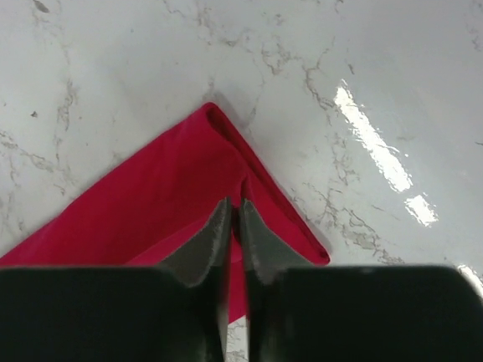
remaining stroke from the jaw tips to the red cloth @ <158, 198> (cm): 6.0
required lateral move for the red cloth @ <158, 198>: left
